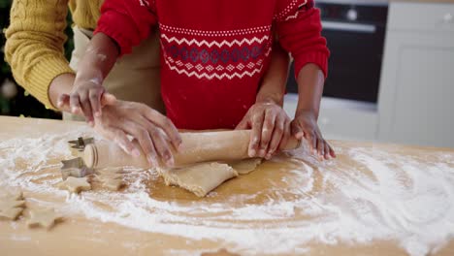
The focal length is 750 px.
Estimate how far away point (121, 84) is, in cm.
174.3
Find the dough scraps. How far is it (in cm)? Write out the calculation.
Position in the image: (199, 176)
Edge pixels: (164, 178), (237, 175)
Size in the image = sqrt((237 - 164)**2 + (178 - 175)**2) = 73 px
Actual size ~ 12.5 cm
Depth = focal length * actual size / size in the image = 750 * 12.5 / 73 = 128.4 cm
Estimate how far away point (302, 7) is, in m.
1.587
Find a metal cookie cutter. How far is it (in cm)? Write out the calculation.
Position in the image: (75, 169)
Edge pixels: (61, 168), (93, 170)
Size in the image = sqrt((93 - 61)**2 + (170 - 168)**2) = 32 px
Actual size ~ 5.6 cm
Depth = focal length * actual size / size in the image = 750 * 5.6 / 32 = 131.2 cm
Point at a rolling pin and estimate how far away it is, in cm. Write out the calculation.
Position in the image: (186, 149)
Edge pixels: (83, 157), (299, 142)
Size in the image = sqrt((299 - 83)**2 + (157 - 142)**2) = 217 px
Actual size ~ 38.9 cm
Depth = focal length * actual size / size in the image = 750 * 38.9 / 217 = 134.4 cm
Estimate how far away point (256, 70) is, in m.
1.631
